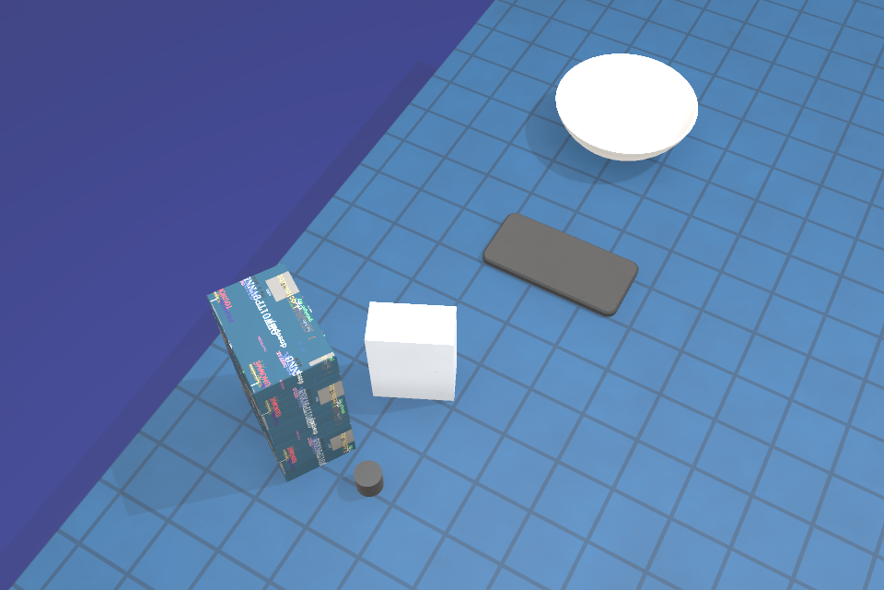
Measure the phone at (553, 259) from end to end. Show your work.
Real span ≈ 14.0 cm
Edges: (495, 234), (626, 292)
Span in pixels = √((626 - 495)² + (292 - 234)²) = 143 px
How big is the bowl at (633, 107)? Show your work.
Real span ≈ 14.5 cm
Edges: (557, 107), (697, 107)
Span in pixels = 697 - 557 = 140 px
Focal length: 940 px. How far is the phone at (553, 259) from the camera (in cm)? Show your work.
Depth = focal length × real span / span in pixels = 940 × 14.0 / 143 = 92.0 cm
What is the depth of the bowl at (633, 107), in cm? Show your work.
Depth = focal length × real span / span in pixels = 940 × 14.5 / 140 = 97.4 cm
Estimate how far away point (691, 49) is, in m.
1.088
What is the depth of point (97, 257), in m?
1.712
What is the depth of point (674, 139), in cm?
97.5
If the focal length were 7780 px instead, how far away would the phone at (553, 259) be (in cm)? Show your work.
Depth = focal length × real span / span in pixels = 7780 × 14.0 / 143 = 761.7 cm
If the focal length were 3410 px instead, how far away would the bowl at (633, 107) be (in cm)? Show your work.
Depth = focal length × real span / span in pixels = 3410 × 14.5 / 140 = 353.2 cm
